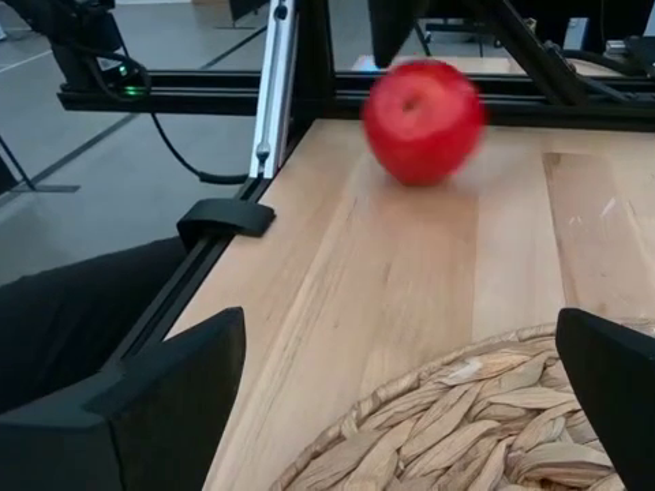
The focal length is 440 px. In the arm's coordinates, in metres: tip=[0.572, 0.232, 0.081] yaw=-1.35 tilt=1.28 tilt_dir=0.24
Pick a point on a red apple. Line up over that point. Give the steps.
Red apple: at (422, 115)
Where the gripper would land: (411, 468)
Error right in the image ≈ 0.022 m
Error up in the image ≈ 0.192 m
Image right, in the arm's axes = (cos(yaw), sin(yaw)) = (cos(-1.35), sin(-1.35)) = (0.219, -0.976)
Image up, in the arm's axes = (-sin(yaw), cos(yaw)) = (0.976, 0.219)
Move = error right * image right + error up * image up = 0.022 * (0.219, -0.976) + 0.192 * (0.976, 0.219) = (0.192, 0.021) m
New position = tip + move = (0.572, 0.232) + (0.192, 0.021) = (0.764, 0.253) m
Length of the move = sqrt(0.192^2 + 0.021^2) = 0.193 m
Already lined up (within 0.02 m)? 0.193 >= 0.02, so no
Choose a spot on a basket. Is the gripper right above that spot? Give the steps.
Basket: at (474, 424)
Where the gripper would land: (411, 468)
Error right in the image ≈ 0.025 m
Error up in the image ≈ 0.015 m
Image right, in the arm's axes = (cos(yaw), sin(yaw)) = (cos(-1.35), sin(-1.35)) = (0.219, -0.976)
Image up, in the arm's axes = (-sin(yaw), cos(yaw)) = (0.976, 0.219)
Move = error right * image right + error up * image up = 0.025 * (0.219, -0.976) + 0.015 * (0.976, 0.219) = (0.020, -0.021) m
New position = tip + move = (0.572, 0.232) + (0.020, -0.021) = (0.592, 0.211) m
Length of the move = sqrt(0.020^2 + (-0.021)^2) = 0.029 m
Lined up (within 0.02 m)? 0.029 >= 0.02, so no
